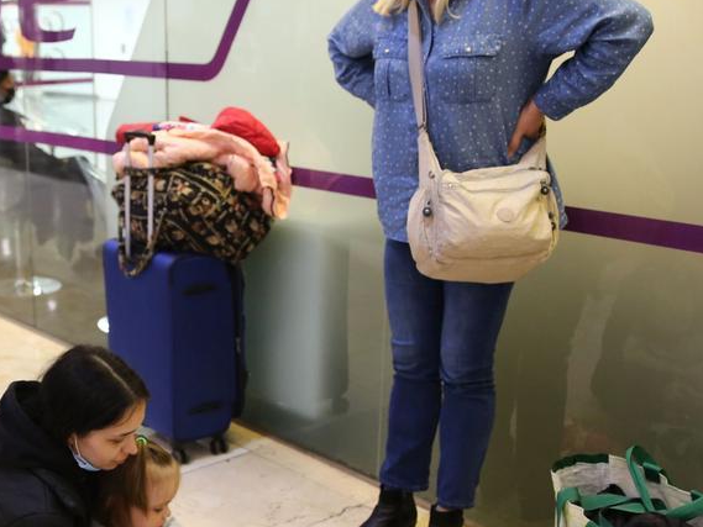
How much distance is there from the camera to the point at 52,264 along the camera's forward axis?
4.51m

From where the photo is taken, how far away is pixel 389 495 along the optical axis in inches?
104

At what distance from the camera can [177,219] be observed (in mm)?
3026

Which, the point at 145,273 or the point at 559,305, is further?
the point at 145,273

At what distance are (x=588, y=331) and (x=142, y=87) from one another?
2072 millimetres

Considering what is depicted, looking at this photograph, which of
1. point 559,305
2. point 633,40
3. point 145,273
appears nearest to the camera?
point 633,40

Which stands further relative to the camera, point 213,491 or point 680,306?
point 213,491

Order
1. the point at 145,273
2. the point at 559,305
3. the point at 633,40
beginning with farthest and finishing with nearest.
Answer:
the point at 145,273 > the point at 559,305 > the point at 633,40

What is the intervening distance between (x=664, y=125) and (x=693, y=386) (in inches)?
23.6

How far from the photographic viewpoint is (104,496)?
5.81ft

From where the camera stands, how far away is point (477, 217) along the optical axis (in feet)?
7.08

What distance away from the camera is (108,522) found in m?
1.79

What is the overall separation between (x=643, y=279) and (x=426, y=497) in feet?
3.18

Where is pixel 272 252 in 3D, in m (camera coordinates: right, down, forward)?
(-0.27, -0.04, 3.39)

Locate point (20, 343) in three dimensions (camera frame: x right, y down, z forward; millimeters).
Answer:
(-1487, 361, 4329)

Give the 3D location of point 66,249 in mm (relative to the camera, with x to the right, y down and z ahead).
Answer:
(-1299, -64, 4425)

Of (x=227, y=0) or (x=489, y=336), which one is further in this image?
(x=227, y=0)

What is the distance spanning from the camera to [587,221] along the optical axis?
2541 mm

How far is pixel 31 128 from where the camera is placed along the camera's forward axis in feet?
14.8

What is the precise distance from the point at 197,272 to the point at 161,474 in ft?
4.30

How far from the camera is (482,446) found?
248 centimetres

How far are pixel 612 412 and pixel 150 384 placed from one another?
141 cm

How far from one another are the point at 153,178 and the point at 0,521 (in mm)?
1577
